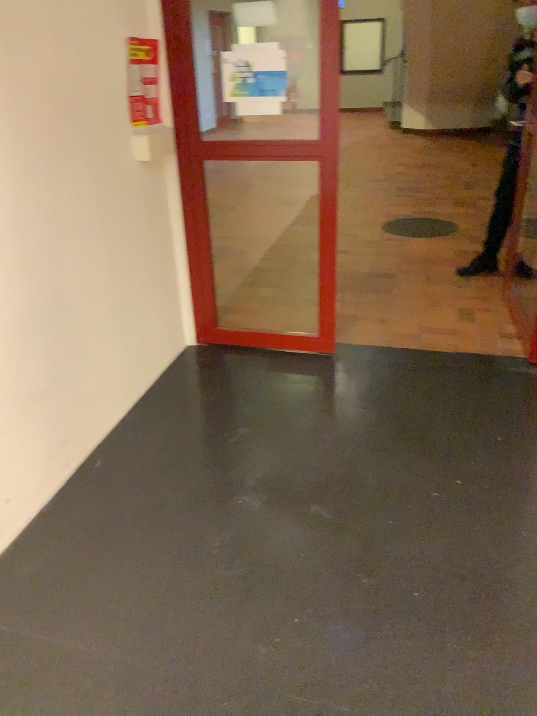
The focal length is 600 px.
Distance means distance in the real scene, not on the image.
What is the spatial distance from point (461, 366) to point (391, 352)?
1.21 feet

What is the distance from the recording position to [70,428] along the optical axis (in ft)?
7.77

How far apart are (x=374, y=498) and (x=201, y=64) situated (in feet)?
6.75

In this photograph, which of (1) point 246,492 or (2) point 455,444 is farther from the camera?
(2) point 455,444

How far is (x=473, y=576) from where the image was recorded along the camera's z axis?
1841mm

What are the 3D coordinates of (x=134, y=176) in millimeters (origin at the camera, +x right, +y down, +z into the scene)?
(-588, -768, 2629)

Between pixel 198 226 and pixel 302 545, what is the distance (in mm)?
1824

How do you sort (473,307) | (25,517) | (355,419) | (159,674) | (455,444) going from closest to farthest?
(159,674)
(25,517)
(455,444)
(355,419)
(473,307)

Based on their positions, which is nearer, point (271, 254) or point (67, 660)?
point (67, 660)

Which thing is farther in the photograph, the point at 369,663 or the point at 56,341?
the point at 56,341

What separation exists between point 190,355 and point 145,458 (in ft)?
3.12

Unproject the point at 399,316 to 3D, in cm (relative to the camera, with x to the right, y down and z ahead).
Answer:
(81, -21, 364)

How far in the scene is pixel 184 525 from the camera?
82.2 inches

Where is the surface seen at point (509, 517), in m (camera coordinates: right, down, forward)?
(0.84, 0.58, 2.08)

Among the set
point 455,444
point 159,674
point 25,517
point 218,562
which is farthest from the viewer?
point 455,444

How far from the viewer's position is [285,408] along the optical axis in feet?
9.07

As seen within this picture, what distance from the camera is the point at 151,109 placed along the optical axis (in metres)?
2.63

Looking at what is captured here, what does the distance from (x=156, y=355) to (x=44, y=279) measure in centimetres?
102

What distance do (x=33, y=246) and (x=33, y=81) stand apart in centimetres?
53

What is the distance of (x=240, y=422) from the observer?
267cm

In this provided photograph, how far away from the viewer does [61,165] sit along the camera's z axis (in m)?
2.15

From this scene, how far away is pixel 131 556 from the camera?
6.44 feet

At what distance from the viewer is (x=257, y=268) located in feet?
15.1
